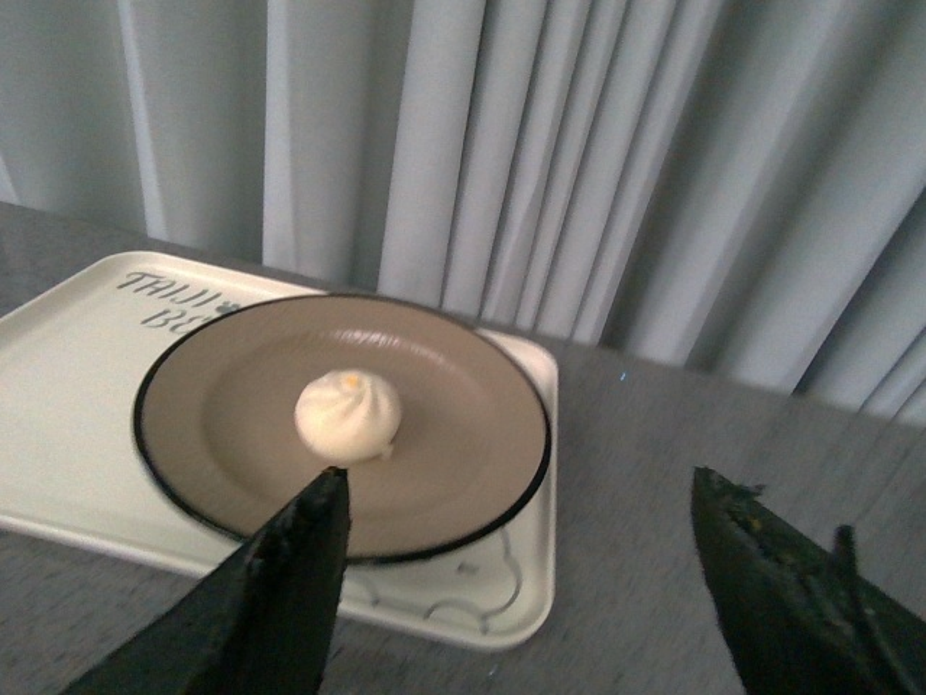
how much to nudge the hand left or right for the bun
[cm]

7 left

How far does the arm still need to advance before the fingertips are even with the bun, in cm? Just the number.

18

